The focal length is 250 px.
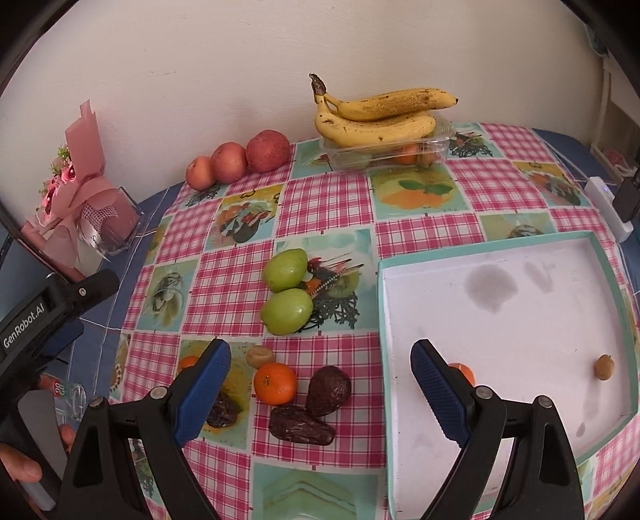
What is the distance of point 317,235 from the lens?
0.28 metres

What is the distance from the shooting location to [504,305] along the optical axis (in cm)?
18.3

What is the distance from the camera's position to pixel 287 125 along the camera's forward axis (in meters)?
0.41

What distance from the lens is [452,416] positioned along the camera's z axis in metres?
0.07

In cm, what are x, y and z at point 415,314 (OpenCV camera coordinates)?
(8.7, 3.6, 20.8)

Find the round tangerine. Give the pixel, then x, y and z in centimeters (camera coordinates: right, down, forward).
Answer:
[276, 383], at (-3.5, 8.9, 18.5)

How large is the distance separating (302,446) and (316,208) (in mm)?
269

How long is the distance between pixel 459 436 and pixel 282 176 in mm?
407

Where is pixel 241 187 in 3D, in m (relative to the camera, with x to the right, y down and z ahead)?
(-0.138, -0.155, 0.402)

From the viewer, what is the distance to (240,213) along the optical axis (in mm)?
350

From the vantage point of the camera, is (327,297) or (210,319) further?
(210,319)

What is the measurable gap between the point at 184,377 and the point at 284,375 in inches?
4.92

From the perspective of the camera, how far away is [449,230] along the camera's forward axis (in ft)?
0.78

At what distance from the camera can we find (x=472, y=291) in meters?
0.20

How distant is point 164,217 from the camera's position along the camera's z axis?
43.5cm

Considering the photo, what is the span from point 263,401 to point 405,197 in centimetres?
26.8

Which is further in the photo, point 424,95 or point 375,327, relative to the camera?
point 424,95

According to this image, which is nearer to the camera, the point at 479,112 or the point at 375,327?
the point at 375,327
